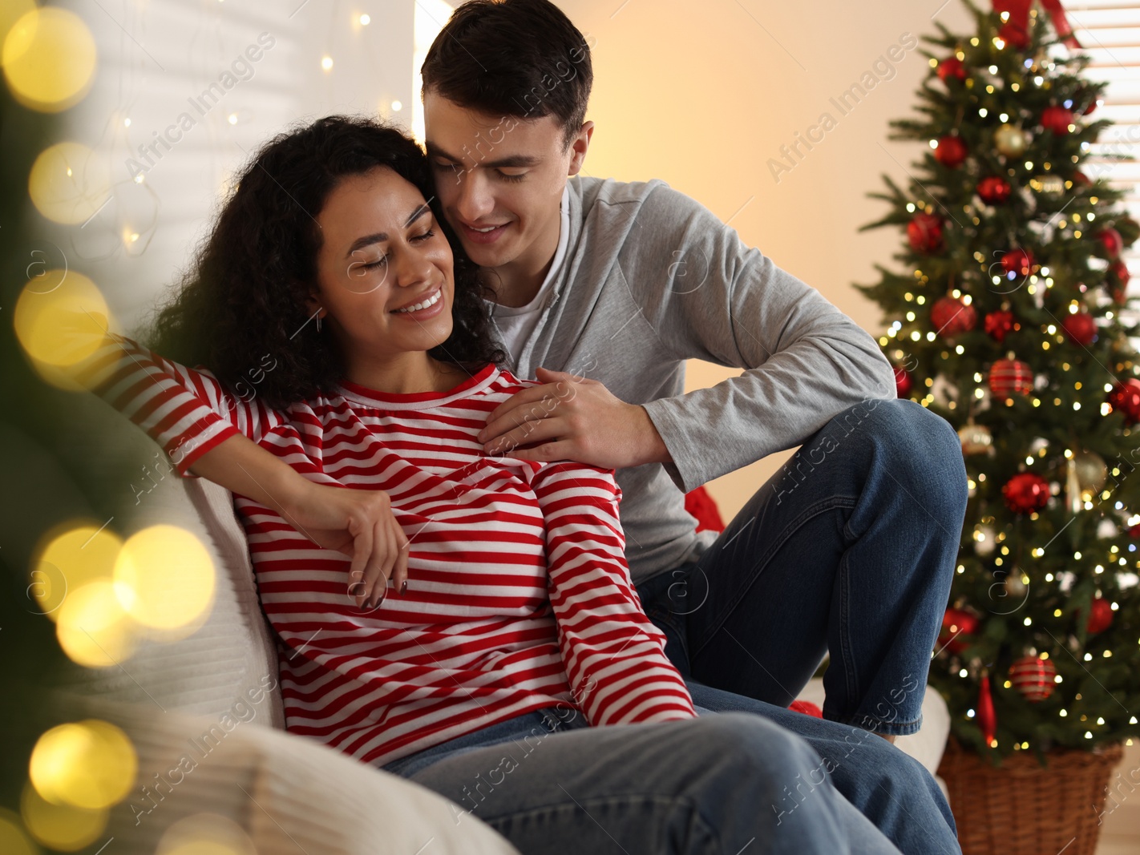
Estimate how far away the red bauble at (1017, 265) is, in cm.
226.2
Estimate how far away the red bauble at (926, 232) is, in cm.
235.5
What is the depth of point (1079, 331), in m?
2.22
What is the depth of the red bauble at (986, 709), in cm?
219.8
